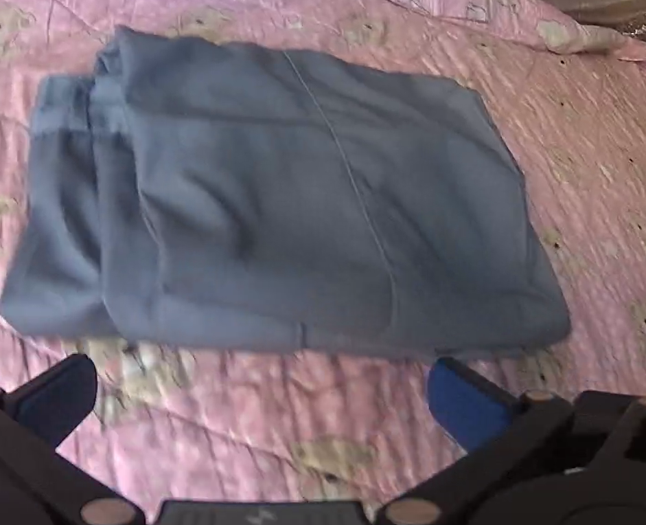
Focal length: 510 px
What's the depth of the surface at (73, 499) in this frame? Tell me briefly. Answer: Along the camera's viewing axis, the surface at (73, 499) is 2.3 inches out.
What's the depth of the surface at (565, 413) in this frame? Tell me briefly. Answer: Along the camera's viewing axis, the surface at (565, 413) is 3.5 inches out.
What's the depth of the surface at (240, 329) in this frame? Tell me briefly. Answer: Along the camera's viewing axis, the surface at (240, 329) is 9.0 inches out.
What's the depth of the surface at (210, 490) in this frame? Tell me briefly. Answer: Along the camera's viewing axis, the surface at (210, 490) is 8.2 inches out.
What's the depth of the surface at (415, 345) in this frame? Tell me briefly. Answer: Along the camera's viewing axis, the surface at (415, 345) is 10.3 inches out.
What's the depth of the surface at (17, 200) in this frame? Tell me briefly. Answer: Along the camera's viewing axis, the surface at (17, 200) is 9.6 inches out.
